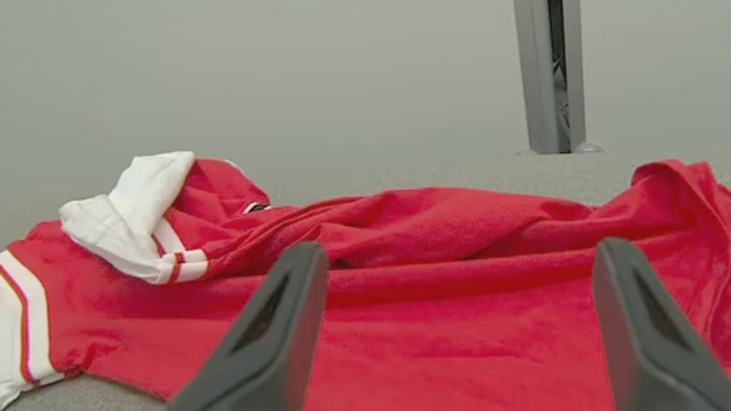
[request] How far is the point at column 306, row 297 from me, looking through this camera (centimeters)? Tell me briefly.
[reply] The distance from the camera to the point at column 306, row 297 is 9.6 centimeters.
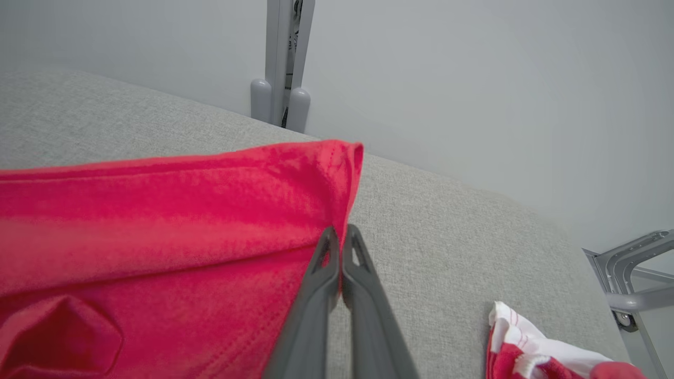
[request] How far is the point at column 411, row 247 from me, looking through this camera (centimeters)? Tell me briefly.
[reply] The distance from the camera to the point at column 411, row 247 is 21.3 centimeters.
